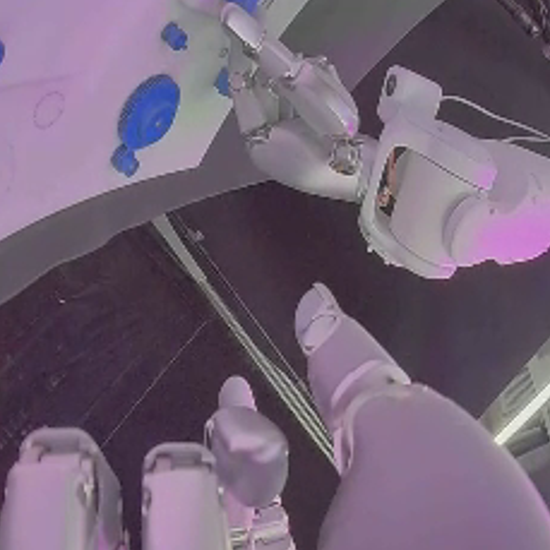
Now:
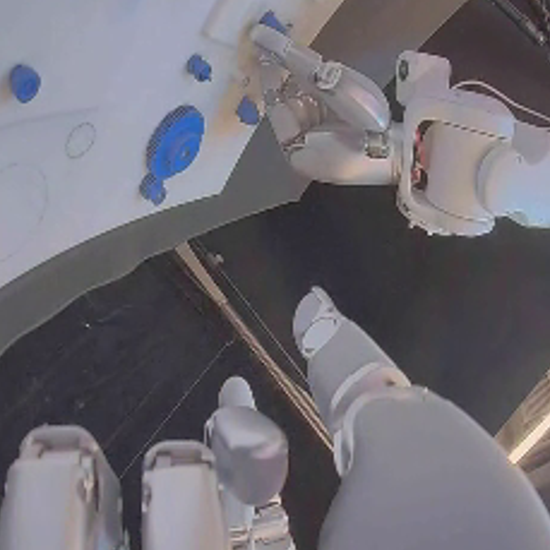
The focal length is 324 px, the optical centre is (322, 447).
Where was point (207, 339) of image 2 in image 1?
[184, 317]
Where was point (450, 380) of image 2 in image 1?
[429, 367]
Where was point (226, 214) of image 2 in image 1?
[204, 189]
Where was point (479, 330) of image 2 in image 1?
[460, 318]
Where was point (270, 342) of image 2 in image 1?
[250, 324]
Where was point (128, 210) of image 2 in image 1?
[99, 181]
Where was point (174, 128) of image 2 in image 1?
[147, 97]
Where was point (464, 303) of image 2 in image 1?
[446, 290]
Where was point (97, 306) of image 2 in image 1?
[72, 281]
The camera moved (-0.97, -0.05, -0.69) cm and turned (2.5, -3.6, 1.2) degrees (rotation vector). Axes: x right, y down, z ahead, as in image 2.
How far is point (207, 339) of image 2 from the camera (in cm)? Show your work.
In image 1: (184, 317)
Lens distortion: too large to triangulate
Depth ≈ 89.9 cm
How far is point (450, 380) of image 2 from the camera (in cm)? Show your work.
In image 1: (429, 367)
Lens distortion: too large to triangulate
Depth ≈ 122.7 cm
